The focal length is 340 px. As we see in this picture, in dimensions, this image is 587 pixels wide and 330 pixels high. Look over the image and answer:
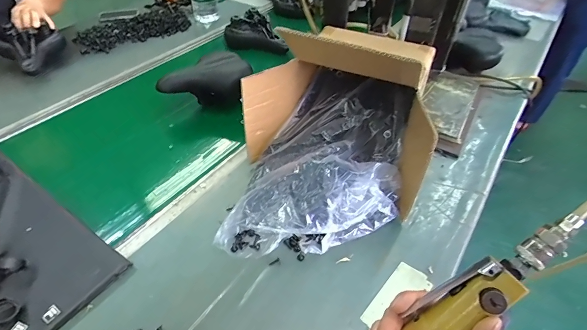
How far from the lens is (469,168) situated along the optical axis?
0.825 metres

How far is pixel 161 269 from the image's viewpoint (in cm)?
61.1

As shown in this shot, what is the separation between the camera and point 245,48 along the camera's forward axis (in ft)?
4.029

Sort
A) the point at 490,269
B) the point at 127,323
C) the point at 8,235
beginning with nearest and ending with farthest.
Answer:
the point at 490,269
the point at 127,323
the point at 8,235

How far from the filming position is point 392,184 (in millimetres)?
660

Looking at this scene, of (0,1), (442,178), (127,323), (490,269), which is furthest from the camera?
(0,1)

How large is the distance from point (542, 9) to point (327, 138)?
1.737 meters

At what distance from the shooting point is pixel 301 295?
580 mm

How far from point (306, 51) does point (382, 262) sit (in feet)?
1.341

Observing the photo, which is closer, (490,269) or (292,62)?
(490,269)

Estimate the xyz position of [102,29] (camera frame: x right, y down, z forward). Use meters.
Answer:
(-0.715, -0.507, 1.280)

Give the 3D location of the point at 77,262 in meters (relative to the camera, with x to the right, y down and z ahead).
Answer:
(-0.376, 0.170, 0.596)

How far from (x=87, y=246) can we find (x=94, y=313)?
0.125m

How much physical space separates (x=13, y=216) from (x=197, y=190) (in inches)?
13.52

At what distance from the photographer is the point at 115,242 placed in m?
0.649

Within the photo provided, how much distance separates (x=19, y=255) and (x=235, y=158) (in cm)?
44.1

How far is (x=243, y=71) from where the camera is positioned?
36.32 inches

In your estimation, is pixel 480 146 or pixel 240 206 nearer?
pixel 240 206

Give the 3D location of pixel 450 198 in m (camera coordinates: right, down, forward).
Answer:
(0.341, 0.073, 0.741)

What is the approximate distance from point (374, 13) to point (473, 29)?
407mm

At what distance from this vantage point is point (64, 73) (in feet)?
3.757

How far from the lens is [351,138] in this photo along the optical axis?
25.90 inches

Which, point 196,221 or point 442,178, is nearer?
point 196,221
